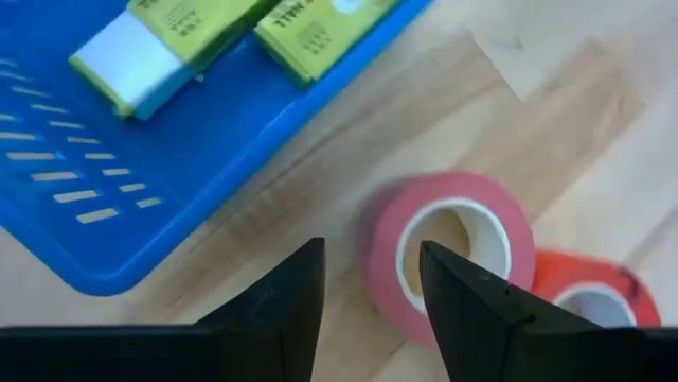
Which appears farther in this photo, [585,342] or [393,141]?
[393,141]

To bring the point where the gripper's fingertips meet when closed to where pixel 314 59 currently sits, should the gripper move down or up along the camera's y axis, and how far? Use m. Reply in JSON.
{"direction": "up", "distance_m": 0.074}

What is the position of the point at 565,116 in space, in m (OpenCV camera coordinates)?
(0.132, -0.046, 0.201)

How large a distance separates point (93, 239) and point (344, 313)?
4.52 inches

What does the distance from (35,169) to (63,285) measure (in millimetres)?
65

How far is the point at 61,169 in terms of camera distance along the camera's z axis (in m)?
0.120

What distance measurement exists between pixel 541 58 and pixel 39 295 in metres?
0.279

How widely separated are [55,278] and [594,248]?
28.6 cm

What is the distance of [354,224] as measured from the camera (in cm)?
17.6

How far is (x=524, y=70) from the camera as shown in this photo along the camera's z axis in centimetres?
19.4

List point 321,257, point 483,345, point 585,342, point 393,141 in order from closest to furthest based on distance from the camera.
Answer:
point 585,342
point 483,345
point 321,257
point 393,141

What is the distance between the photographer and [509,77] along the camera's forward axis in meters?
0.192

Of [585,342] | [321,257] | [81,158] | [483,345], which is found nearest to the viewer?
[585,342]

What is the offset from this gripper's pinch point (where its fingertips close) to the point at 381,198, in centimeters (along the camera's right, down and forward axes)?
(1.1, -1.7, 6.9)

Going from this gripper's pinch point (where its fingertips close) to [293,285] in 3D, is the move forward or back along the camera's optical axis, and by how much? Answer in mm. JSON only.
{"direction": "back", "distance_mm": 36}

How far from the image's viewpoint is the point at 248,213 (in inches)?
6.47

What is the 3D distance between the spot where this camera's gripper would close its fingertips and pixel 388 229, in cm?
4.5

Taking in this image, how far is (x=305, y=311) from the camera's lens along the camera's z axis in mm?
76

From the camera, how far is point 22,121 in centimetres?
12.0

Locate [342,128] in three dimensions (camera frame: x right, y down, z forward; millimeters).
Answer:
(0, -33, 173)

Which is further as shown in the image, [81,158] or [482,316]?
[81,158]

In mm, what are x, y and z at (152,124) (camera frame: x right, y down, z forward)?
(-83, -30, 150)

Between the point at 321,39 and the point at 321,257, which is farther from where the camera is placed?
the point at 321,39

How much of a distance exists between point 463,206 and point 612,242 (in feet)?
0.409

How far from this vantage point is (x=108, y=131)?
14.6cm

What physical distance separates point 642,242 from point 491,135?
5.03 inches

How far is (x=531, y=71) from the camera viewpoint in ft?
0.639
